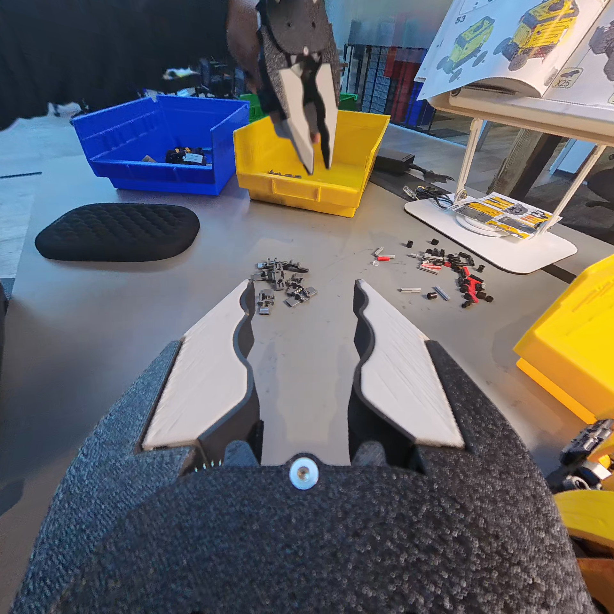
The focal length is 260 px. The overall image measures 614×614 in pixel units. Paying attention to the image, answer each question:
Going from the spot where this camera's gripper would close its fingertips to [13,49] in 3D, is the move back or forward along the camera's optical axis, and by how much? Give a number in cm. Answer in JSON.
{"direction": "forward", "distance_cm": 7.7}

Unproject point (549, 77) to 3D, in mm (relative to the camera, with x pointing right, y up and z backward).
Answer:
(257, 243, -273)

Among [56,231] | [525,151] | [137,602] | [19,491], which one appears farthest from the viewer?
[525,151]

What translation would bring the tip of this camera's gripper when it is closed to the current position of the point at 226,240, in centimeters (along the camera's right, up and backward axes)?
(-11.4, 7.9, -21.0)

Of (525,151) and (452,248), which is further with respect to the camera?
(525,151)

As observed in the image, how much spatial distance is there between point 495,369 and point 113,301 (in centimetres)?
38.2

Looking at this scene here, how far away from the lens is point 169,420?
6.5cm

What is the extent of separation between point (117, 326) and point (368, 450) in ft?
0.896

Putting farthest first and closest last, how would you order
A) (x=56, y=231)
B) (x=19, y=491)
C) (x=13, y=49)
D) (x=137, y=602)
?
(x=56, y=231) → (x=13, y=49) → (x=19, y=491) → (x=137, y=602)

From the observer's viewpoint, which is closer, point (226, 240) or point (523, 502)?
point (523, 502)

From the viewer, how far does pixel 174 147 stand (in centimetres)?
63.7

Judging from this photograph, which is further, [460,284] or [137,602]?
[460,284]

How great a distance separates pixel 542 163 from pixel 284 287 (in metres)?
2.123

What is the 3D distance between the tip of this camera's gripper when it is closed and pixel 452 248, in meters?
0.316

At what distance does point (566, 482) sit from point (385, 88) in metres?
5.673

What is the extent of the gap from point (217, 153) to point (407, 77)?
512.2cm

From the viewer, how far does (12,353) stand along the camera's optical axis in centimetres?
22.2

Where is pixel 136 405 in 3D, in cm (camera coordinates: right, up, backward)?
(-4.5, -2.6, -6.9)

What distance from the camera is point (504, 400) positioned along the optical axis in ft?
0.697

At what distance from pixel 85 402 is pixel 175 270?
6.50 inches

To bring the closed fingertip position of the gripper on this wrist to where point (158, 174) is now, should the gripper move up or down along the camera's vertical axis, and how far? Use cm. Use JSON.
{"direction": "up", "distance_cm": 20.5}

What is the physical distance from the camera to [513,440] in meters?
0.061

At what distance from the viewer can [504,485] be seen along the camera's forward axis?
0.176 ft

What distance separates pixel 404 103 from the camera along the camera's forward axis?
4.155 meters

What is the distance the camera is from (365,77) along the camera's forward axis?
4.429 m

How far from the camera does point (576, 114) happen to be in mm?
261

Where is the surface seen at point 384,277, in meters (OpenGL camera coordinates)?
(0.096, 0.036, -0.320)
